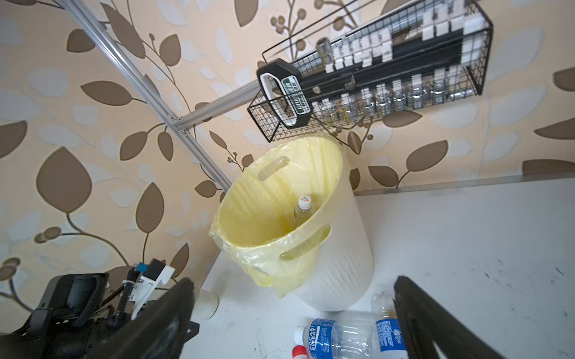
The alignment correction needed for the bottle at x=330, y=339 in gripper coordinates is 0.070 m to the right and 0.340 m down.
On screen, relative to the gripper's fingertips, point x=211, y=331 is lower.
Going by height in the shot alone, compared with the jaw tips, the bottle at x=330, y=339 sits lower.
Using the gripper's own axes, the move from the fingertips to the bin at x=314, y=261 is 0.033 m to the right, 0.162 m down and 0.162 m forward.
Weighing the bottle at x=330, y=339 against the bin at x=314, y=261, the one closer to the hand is the bin.
